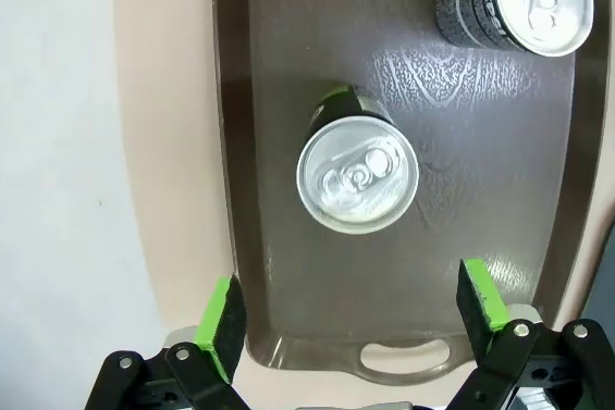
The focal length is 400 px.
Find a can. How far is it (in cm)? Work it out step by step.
Position in the image: (356, 164)
Edges: (302, 201), (398, 130)
Size in pixels = √((398 - 302)² + (201 - 130)²) = 119 px
Actual size ≈ 5.1 cm
Distance = focal length × actual size / size in pixels = 400 × 5.1 / 119 = 17.1 cm
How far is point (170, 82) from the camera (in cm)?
27.8
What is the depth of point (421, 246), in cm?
31.0
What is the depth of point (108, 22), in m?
0.266
